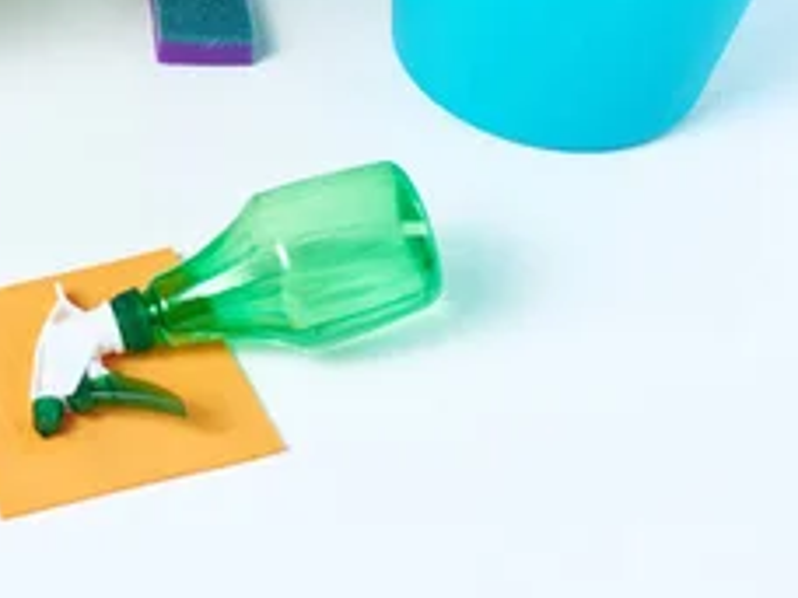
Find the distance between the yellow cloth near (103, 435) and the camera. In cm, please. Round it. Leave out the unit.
142
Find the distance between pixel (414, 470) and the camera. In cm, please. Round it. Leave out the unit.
141
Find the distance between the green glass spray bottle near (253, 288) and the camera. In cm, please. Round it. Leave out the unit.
145
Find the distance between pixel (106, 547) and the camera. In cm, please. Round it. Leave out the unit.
137
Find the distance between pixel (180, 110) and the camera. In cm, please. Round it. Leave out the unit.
162
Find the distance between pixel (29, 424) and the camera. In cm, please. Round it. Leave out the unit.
143
